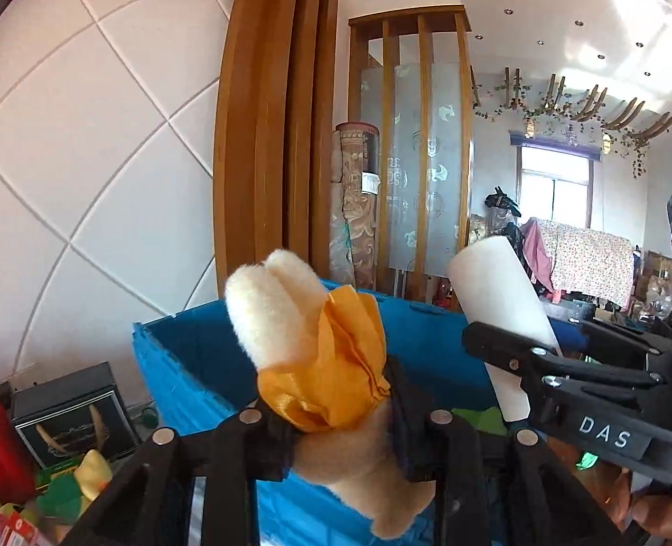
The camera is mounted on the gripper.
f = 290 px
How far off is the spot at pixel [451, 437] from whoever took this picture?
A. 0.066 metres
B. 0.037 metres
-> A
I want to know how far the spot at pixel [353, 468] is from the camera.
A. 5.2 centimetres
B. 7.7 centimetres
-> B
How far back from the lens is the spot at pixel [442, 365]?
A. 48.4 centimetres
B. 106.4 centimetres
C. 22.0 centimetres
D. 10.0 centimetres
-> A
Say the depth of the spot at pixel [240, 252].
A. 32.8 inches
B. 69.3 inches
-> A
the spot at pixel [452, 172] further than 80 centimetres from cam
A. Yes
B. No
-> A
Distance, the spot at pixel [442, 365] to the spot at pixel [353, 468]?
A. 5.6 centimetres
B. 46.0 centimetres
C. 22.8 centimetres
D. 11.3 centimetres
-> B
